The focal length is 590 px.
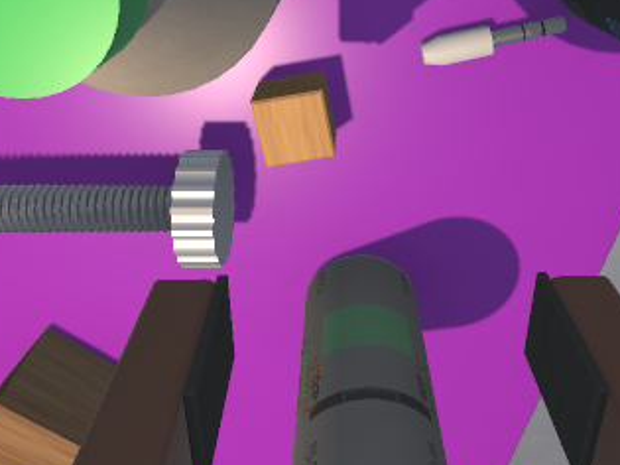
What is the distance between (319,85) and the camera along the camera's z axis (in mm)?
220

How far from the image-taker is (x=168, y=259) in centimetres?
29.1

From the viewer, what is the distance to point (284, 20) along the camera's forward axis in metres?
0.228

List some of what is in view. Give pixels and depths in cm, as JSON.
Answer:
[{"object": "bolt", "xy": [105, 209], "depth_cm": 24.0}, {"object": "cube", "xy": [294, 119], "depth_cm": 22.1}, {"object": "plug", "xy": [485, 40], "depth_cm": 21.6}, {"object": "can", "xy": [369, 456], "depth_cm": 19.0}]

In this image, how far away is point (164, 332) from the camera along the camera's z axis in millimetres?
110
